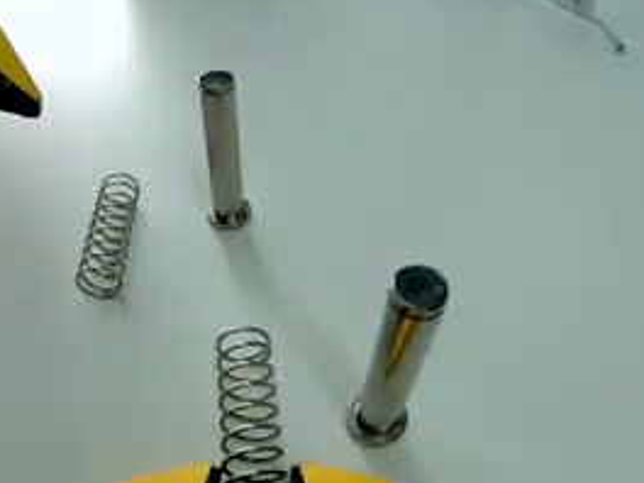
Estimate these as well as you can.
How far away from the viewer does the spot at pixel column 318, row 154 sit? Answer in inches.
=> 8.7 inches
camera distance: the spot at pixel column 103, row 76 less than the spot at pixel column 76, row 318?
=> No
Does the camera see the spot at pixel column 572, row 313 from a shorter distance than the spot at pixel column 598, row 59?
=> Yes
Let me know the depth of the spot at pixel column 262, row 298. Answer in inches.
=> 6.5 inches
